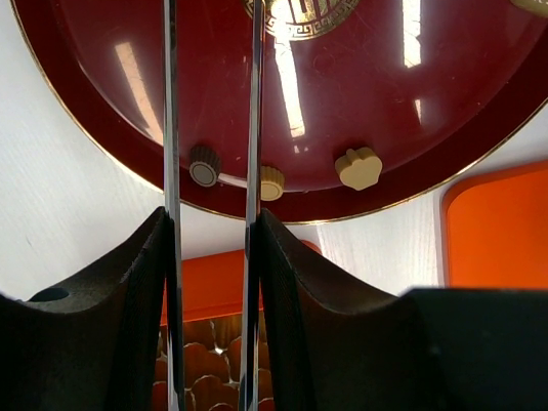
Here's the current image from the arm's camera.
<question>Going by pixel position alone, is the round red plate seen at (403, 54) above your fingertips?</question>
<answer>Yes.</answer>
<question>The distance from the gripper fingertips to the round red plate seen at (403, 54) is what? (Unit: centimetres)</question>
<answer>16.0 cm away.</answer>
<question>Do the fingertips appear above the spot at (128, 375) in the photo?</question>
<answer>Yes.</answer>
